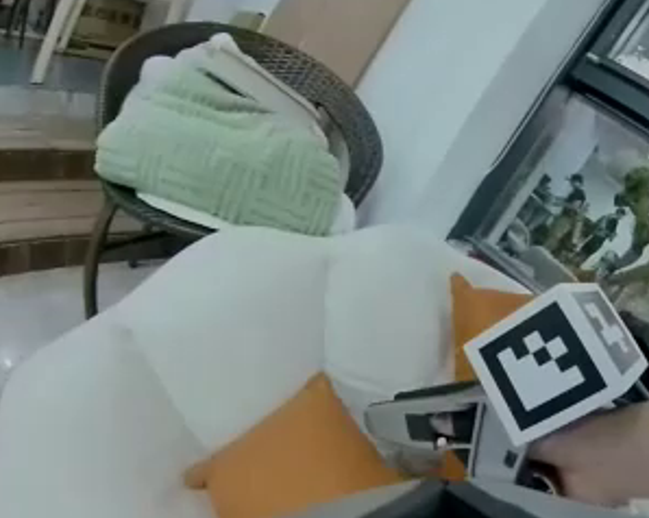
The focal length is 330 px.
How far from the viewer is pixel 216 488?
28.7cm

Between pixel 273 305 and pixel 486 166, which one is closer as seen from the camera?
pixel 273 305

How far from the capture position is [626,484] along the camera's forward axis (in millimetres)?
97

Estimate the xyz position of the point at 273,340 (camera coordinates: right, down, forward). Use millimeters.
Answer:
(-65, 98, 409)

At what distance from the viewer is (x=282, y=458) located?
1.017 ft

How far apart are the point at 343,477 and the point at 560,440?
244mm

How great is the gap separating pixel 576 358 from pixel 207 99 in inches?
24.65

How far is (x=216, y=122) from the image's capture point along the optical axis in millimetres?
523

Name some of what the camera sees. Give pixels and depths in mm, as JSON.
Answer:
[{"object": "green blanket", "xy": [218, 142], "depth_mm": 487}]

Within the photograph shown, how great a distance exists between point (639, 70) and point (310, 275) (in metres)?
1.011

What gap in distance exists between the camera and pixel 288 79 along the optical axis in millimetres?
790

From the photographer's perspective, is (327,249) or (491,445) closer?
(491,445)

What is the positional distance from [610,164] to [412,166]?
0.673m

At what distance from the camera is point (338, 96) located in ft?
2.616

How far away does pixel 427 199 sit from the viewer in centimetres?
76.0

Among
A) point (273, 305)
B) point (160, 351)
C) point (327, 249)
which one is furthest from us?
point (327, 249)

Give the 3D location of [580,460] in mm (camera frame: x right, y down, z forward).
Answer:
(133, 110, 119)

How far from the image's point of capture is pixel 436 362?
1.509 feet
